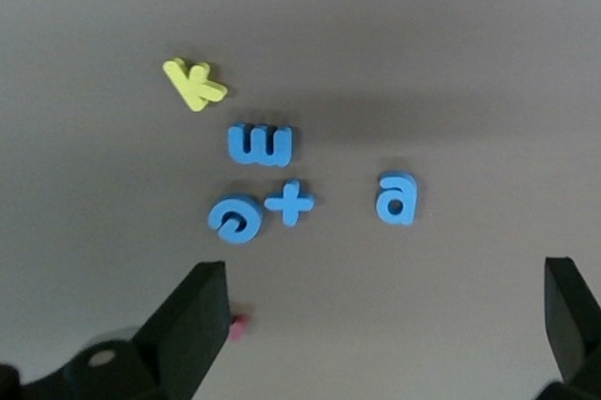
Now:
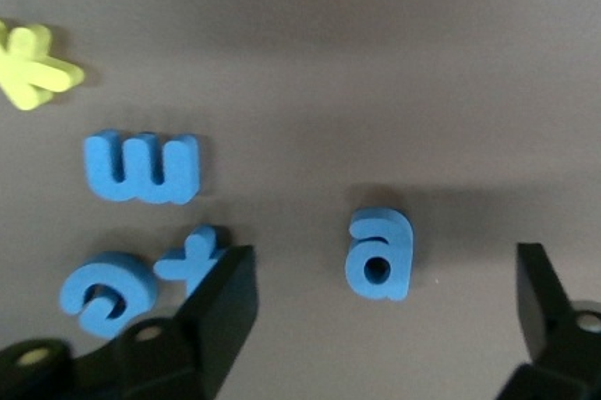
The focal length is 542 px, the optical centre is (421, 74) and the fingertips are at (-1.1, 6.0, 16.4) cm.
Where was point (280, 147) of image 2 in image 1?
[340, 134]
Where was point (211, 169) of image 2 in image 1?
[299, 146]
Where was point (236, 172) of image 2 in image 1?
[313, 148]
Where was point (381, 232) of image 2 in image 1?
[398, 184]
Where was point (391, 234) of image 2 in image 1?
[404, 186]
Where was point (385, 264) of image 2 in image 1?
[400, 203]
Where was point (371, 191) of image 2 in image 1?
[394, 160]
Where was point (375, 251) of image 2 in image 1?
[394, 196]
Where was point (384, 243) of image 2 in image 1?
[400, 191]
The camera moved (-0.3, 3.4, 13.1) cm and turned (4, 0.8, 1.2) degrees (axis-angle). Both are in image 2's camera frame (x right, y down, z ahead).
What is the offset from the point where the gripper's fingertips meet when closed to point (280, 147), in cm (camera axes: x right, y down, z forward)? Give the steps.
Same point in image 1: (340, 134)
Lens distortion: small
Corrected for the turn = (340, 134) rotated by (-4, -0.8, -1.2) degrees = (333, 175)
Disparity in x = 333 - 280 = 53 px
Pixels from centre = 333 - 421 = -88 px
Depth = (focal length · move right - pixels from centre · move ahead) / disparity = (542 · (-0.3) - (-88) · 13.1) / 53 = (-162.6 - (-1152.8)) / 53 = 990.2 / 53 = 18.7 cm
Right of the camera = (x - centre x) · depth / focal length = (280 - 421) · 18.7 / 542 = -4.9 cm
Down from the camera = (y - centre y) · depth / focal length = (147 - 74) · 18.7 / 542 = 2.5 cm
Offset = (right, down, depth) - fingertips = (-4.9, 2.5, 18.7) - (-1.1, 6.0, 16.4) = (-3.8, -3.5, 2.3) cm
Between the fingers? no
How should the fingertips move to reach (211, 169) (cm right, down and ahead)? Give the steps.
Same point in image 1: (299, 146)
Lens distortion: small
Corrected for the turn = (299, 146) rotated by (-4, -0.8, -1.2) degrees = (291, 188)
Disparity in x = 291 - 211 = 80 px
Pixels from centre = 291 - 421 = -130 px
Depth = (focal length · move right - pixels from centre · move ahead) / disparity = (542 · (-0.3) - (-130) · 13.1) / 80 = (-162.6 - (-1703)) / 80 = 1540.4 / 80 = 19.3 cm
Right of the camera = (x - centre x) · depth / focal length = (211 - 421) · 19.3 / 542 = -7.5 cm
Down from the camera = (y - centre y) · depth / focal length = (169 - 74) · 19.3 / 542 = 3.4 cm
Offset = (right, down, depth) - fingertips = (-7.5, 3.4, 19.3) - (-1.1, 6.0, 16.4) = (-6.4, -2.6, 2.9) cm
Between the fingers? no
